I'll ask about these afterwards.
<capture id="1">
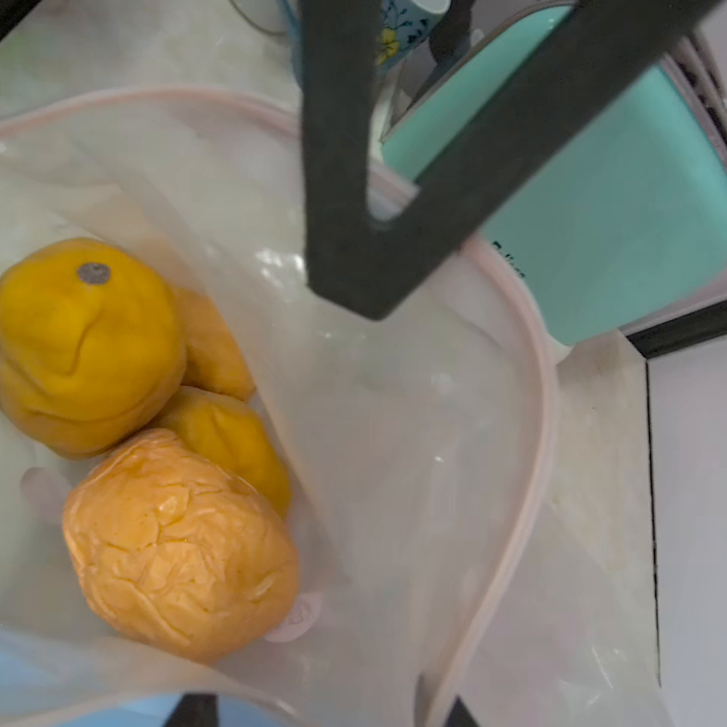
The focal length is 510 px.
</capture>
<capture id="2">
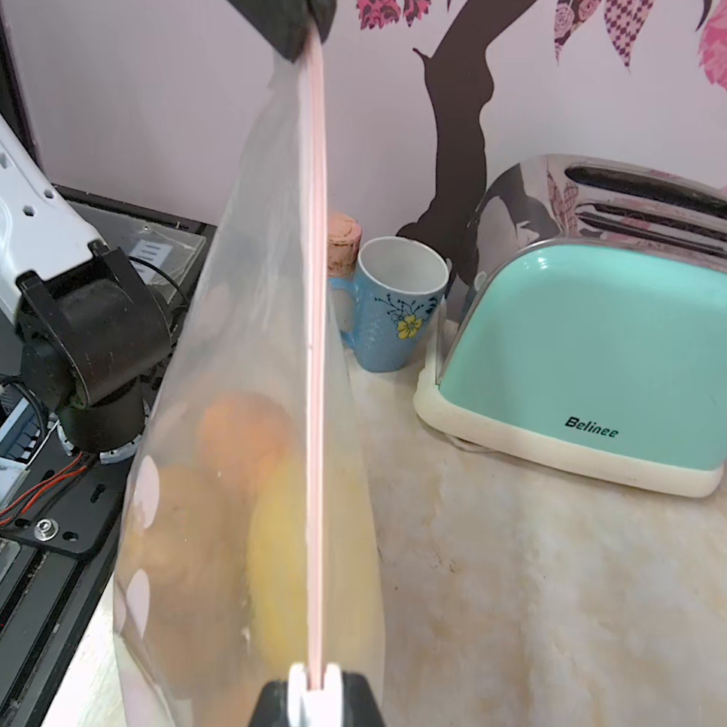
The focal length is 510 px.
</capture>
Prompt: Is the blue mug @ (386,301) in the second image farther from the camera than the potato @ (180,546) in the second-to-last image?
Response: yes

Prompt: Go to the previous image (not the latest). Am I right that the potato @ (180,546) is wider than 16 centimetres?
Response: no

